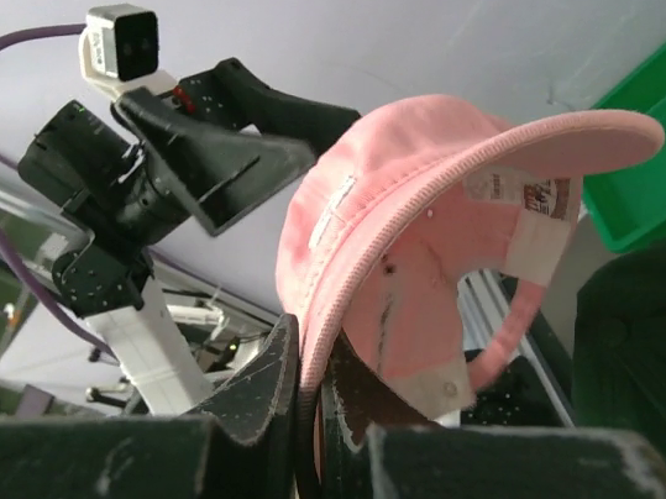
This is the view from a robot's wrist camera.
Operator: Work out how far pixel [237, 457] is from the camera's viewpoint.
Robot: ~1.6 inches
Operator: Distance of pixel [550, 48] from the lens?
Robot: ~25.7 inches
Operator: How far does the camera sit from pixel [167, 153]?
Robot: ~11.2 inches
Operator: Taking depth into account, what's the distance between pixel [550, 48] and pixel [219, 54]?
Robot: ~17.3 inches
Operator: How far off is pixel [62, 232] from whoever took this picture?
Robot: ~27.9 inches
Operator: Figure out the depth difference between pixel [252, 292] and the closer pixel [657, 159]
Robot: ~8.7 inches
